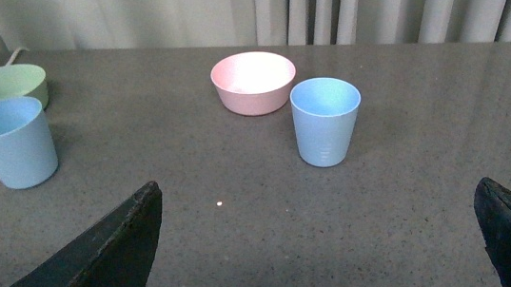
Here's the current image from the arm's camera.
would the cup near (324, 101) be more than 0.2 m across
nope
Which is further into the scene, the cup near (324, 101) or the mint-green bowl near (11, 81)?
the mint-green bowl
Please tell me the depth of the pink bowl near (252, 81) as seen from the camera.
0.60 m
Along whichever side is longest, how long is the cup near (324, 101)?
0.10 m
